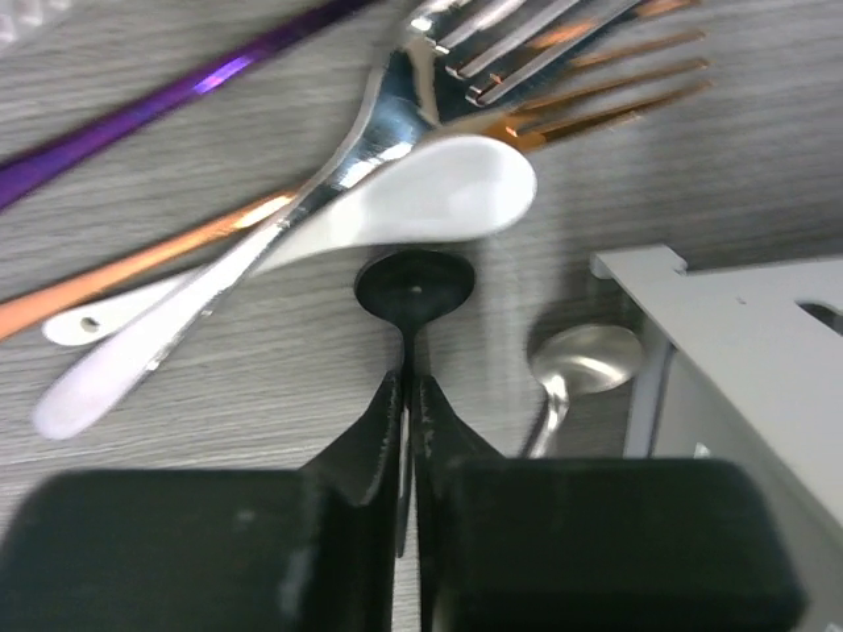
### How wide is the handle at (95,385) from the gripper's point of view? (in centimetres) Use a full sentence.
In reality, the handle at (95,385) is 1.2 cm wide.

### what depth is the handle at (95,385) at
(in centimetres) Use a full sentence.
In camera coordinates, the handle at (95,385) has a depth of 13.8 cm.

### Need the closer of the metal fork at (445,71) and the metal spoon at (589,358) to the camera. Use a full sentence.
Looking at the metal fork at (445,71) and the metal spoon at (589,358), what sits nearer the lens is the metal fork.

